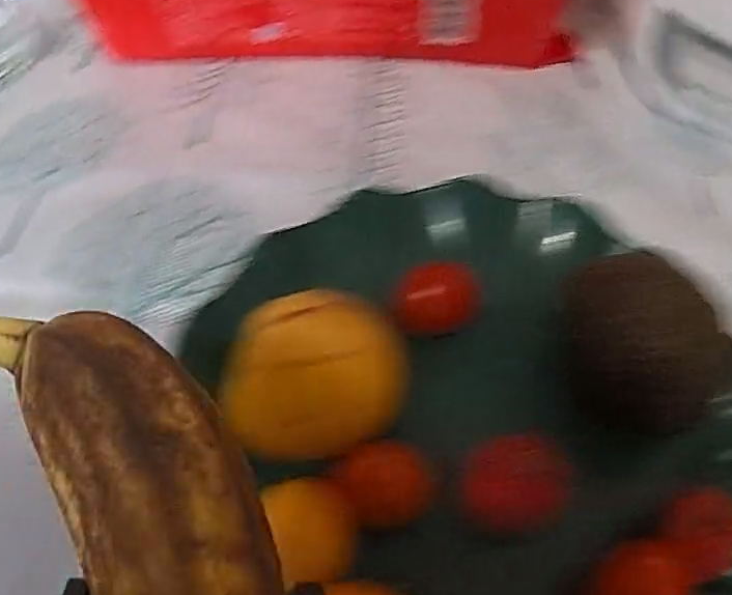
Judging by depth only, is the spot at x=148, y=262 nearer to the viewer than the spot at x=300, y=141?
Yes

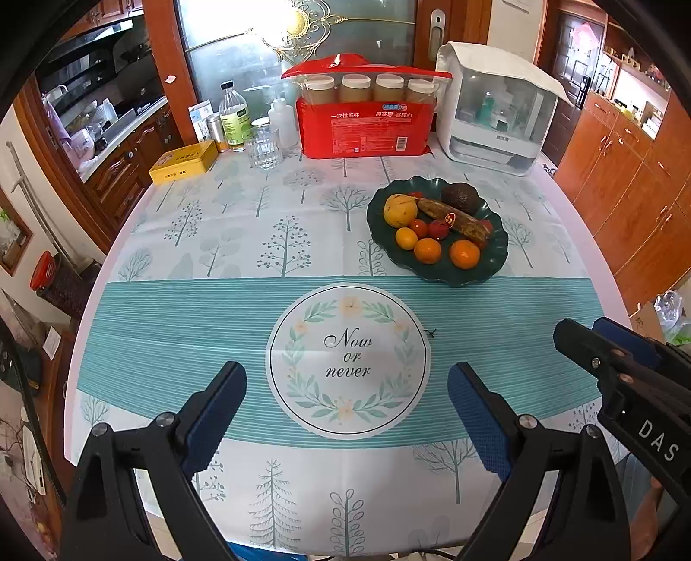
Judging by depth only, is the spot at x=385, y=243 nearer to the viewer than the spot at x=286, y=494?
No

